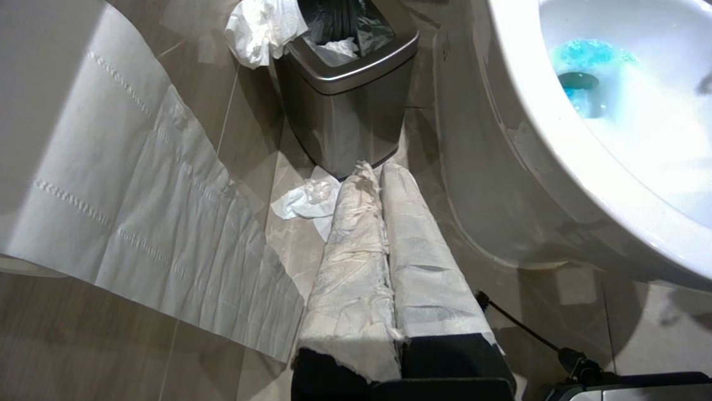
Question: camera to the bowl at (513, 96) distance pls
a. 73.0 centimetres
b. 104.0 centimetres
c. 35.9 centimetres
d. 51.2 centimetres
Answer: c. 35.9 centimetres

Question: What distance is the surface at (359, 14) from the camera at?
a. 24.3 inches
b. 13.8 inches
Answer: a. 24.3 inches

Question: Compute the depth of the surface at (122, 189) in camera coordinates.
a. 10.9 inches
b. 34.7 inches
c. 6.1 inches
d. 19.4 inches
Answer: c. 6.1 inches

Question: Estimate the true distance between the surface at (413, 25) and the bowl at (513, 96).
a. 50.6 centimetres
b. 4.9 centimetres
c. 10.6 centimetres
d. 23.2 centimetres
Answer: d. 23.2 centimetres

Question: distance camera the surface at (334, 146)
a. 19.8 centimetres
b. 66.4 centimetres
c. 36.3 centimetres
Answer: b. 66.4 centimetres

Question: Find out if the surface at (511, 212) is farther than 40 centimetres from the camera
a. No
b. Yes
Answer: b. Yes

